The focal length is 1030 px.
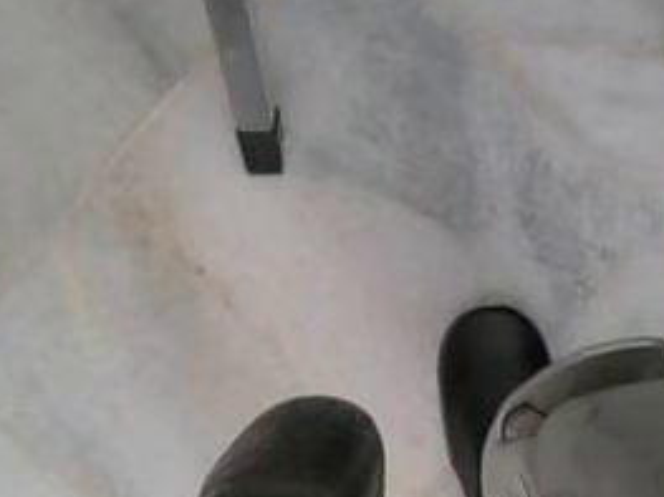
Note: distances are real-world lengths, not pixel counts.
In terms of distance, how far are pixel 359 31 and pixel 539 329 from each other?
209 millimetres

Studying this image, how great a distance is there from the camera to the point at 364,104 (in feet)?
2.072

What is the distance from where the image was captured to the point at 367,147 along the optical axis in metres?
0.631

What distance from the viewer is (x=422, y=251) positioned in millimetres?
626

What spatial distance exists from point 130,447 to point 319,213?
7.23 inches

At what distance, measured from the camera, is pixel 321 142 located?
63.3 centimetres

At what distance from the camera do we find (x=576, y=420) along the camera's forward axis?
271 millimetres

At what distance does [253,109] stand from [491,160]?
0.469 feet

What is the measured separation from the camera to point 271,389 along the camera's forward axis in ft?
2.076

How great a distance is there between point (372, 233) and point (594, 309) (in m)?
0.143

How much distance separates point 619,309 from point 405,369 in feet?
0.450

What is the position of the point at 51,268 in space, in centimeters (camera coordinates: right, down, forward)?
(-16.4, 1.4, 64.9)

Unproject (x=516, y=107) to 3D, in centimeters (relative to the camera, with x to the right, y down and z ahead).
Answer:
(11.2, -8.5, 62.3)

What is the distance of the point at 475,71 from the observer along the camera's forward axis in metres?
0.626

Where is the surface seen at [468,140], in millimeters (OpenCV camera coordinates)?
(83, -65, 625)

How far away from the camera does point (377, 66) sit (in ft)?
2.072

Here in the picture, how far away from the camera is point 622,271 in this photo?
61.3cm

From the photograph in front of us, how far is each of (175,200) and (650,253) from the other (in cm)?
28.9
